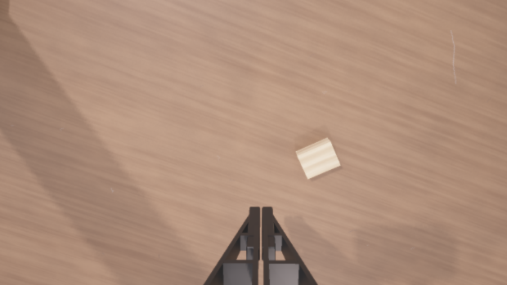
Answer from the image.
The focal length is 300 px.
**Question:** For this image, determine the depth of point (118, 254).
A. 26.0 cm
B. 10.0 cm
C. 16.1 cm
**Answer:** A

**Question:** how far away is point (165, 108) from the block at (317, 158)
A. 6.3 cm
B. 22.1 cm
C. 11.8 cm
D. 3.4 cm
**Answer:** C

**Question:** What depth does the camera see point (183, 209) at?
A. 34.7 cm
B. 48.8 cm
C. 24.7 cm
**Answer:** C

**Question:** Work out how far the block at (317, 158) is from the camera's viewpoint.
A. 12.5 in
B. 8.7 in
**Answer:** B

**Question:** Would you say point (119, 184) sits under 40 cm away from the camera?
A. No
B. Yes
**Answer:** B

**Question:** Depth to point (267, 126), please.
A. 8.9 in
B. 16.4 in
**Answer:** A

